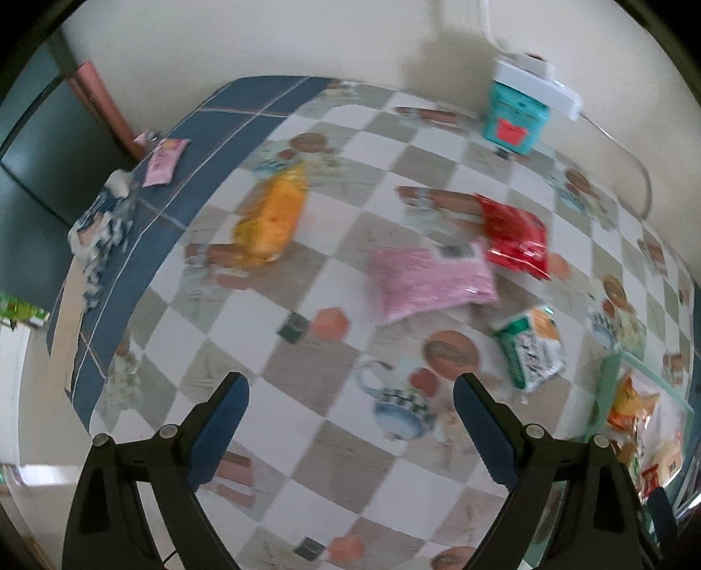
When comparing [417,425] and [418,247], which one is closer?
[417,425]

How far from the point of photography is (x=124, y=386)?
0.701 feet

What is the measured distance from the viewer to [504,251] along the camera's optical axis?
19.5cm

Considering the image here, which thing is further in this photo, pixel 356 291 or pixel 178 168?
pixel 178 168

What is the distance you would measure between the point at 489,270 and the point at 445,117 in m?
0.267

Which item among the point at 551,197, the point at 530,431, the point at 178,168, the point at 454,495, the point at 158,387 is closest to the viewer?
the point at 530,431

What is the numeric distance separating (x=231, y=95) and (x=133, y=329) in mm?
472

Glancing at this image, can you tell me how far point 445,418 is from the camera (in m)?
0.189

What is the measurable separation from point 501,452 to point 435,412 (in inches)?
5.26

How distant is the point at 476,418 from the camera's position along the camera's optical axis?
8.6 cm

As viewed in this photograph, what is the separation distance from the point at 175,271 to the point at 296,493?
25.4 cm

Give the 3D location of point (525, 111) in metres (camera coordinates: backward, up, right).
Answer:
(-0.207, 0.226, 0.209)

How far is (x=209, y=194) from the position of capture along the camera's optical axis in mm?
286

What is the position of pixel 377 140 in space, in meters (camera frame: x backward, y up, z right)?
(-0.291, 0.200, 0.035)

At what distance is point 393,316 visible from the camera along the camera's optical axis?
0.202m

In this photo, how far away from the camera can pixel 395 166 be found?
0.274 metres

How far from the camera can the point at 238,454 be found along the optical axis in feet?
0.622
